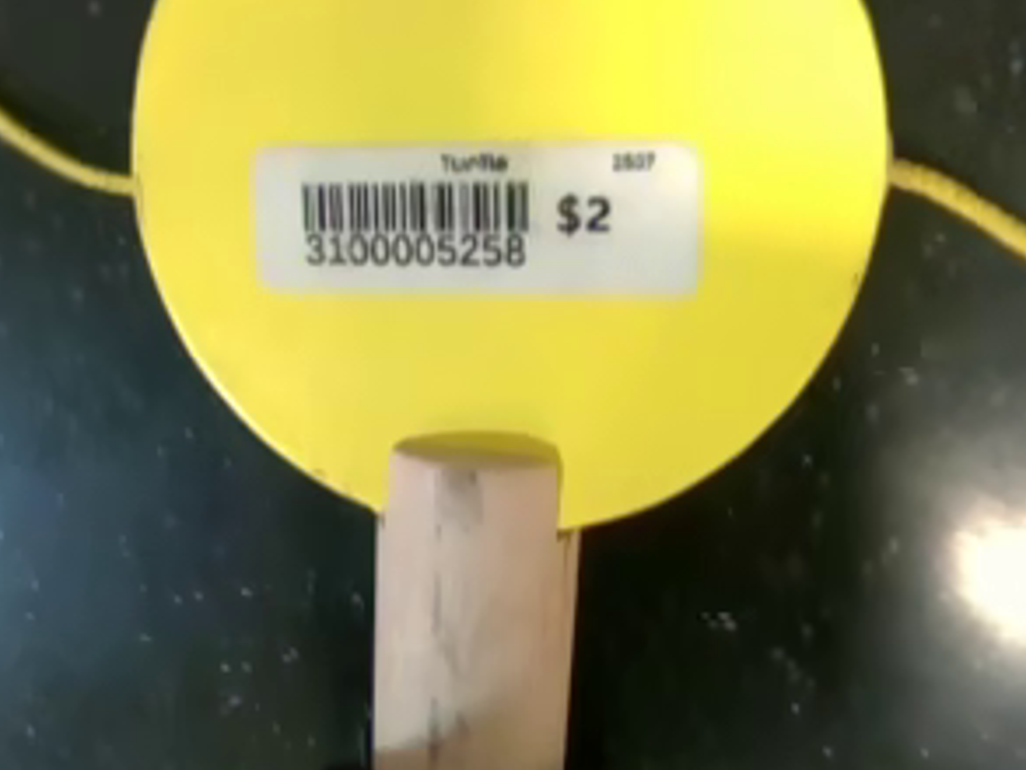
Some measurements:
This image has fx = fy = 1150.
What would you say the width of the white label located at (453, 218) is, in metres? 0.01 metres, roughly.
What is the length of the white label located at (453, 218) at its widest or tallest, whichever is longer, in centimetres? I'd guess 3 centimetres.
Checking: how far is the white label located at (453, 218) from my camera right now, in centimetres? The depth is 8 centimetres.
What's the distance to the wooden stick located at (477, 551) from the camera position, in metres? The camera is 0.08 metres from the wooden stick located at (477, 551).
